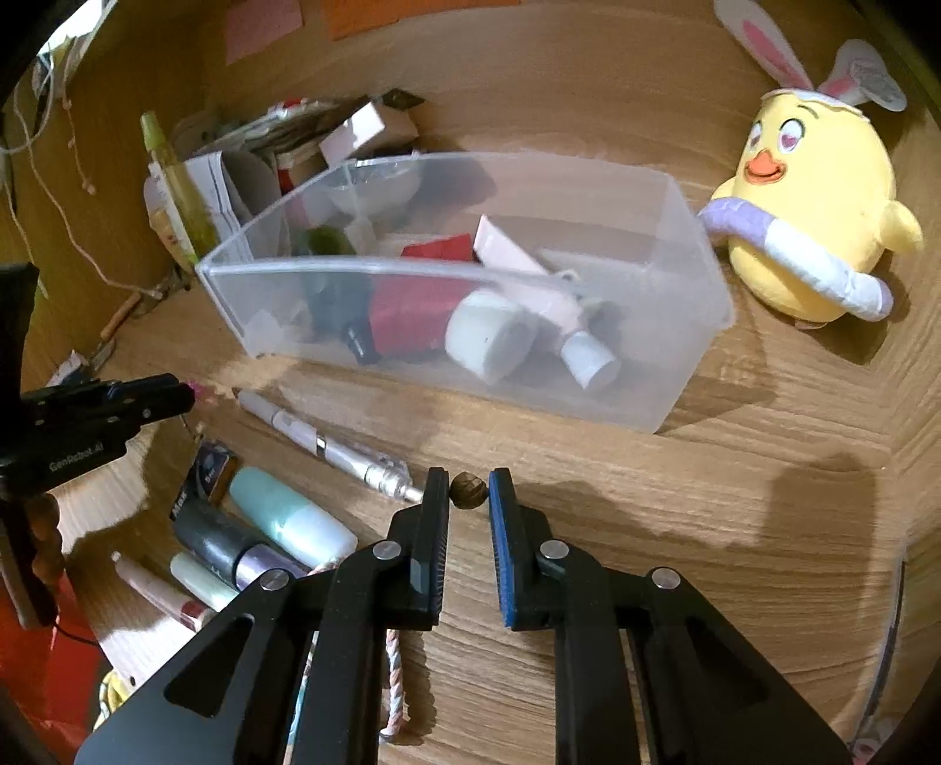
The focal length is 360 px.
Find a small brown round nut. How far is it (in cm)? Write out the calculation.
Pixel: (468, 490)
Endpoints: (459, 509), (476, 475)
Apparent span = √((476 - 459)² + (509 - 475)²) = 38 px
True span ≈ 1.3 cm
Depth = focal length · true span / apparent span = 360 · 1.3 / 38 = 12.3 cm
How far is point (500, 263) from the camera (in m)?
0.211
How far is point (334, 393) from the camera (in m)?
0.191
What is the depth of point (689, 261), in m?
0.134
